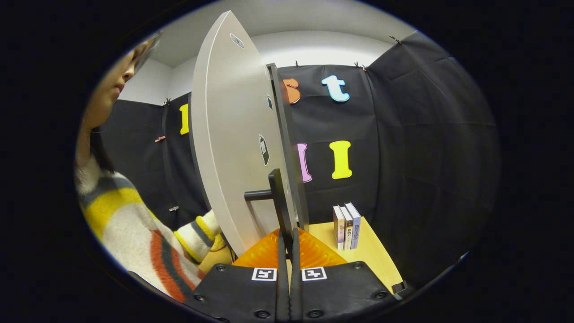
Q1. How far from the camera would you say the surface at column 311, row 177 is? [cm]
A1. 93.3 cm.

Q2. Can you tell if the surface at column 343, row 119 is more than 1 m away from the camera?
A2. No.

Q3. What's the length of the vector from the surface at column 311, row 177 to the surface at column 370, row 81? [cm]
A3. 93.4 cm.

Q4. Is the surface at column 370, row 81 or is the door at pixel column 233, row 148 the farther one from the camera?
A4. The surface at column 370, row 81.

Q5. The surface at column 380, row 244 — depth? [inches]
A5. 18.7 in.

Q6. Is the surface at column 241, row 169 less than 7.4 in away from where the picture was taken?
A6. Yes.

